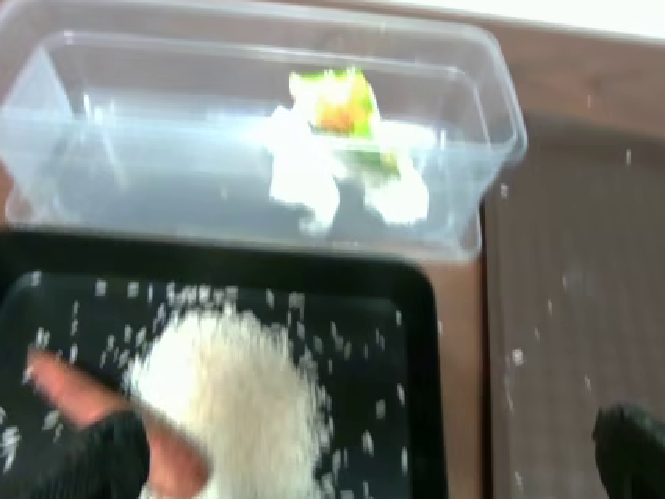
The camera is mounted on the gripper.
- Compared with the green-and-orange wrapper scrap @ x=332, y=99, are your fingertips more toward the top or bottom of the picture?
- bottom
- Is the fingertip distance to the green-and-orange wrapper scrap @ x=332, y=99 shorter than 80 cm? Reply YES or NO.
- YES
